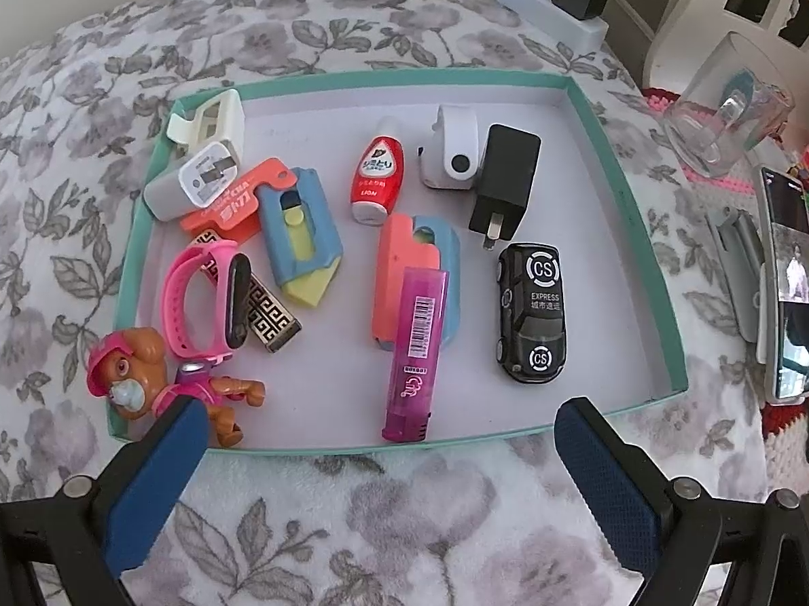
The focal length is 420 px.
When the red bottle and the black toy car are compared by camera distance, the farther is the red bottle.
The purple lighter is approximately 0.020 meters in width.
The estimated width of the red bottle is 0.027 meters.
